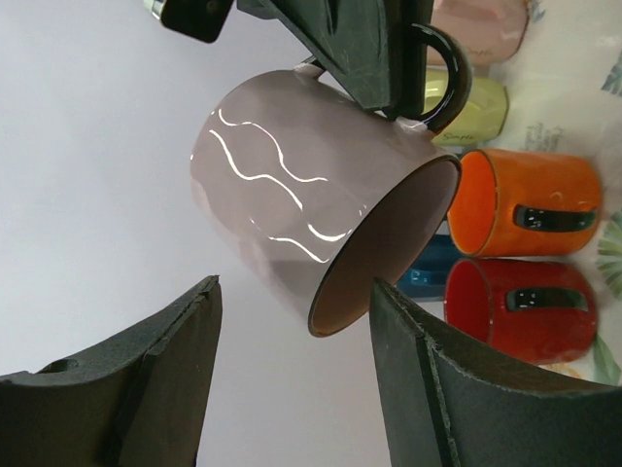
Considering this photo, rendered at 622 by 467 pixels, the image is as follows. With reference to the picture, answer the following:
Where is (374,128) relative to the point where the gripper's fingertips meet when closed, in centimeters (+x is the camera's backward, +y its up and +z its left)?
(-0.1, 5.6, -2.8)

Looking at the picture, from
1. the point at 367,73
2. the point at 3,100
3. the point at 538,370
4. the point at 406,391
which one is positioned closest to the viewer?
the point at 538,370

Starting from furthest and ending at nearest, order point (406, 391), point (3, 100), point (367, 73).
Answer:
point (3, 100)
point (367, 73)
point (406, 391)

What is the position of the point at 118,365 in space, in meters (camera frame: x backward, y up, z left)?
(-0.072, -0.023, 0.034)

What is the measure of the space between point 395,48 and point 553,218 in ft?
0.614

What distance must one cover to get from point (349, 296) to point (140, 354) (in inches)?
4.44

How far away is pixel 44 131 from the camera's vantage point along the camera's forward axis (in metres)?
0.555

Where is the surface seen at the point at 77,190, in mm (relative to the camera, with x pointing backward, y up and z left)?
(-566, 60, 322)

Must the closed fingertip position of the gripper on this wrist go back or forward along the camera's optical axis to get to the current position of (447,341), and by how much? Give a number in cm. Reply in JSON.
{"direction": "back", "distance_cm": 5.9}

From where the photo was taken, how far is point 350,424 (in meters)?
0.628

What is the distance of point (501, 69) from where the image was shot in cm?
47.0

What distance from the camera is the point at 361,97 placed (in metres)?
0.157

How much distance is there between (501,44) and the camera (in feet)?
1.404

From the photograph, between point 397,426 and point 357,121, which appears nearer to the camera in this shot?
point 397,426

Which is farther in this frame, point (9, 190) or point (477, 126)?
point (9, 190)

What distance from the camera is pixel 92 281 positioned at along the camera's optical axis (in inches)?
22.83

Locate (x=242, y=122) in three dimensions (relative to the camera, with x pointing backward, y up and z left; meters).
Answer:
(-0.162, 0.043, 0.027)

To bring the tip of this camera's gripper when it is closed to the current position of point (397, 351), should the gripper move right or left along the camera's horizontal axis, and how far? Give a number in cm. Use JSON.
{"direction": "right", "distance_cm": 2.8}

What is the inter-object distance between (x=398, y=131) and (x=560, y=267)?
0.260 metres

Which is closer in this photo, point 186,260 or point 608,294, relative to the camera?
point 608,294

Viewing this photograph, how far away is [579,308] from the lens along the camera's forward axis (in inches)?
11.31

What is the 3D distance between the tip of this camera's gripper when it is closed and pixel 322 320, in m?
0.026

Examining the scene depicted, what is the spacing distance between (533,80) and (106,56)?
1.692ft

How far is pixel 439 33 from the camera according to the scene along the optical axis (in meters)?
0.148

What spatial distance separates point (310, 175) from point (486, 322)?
293 millimetres

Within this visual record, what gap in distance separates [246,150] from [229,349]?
0.499m

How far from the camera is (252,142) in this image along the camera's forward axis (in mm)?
157
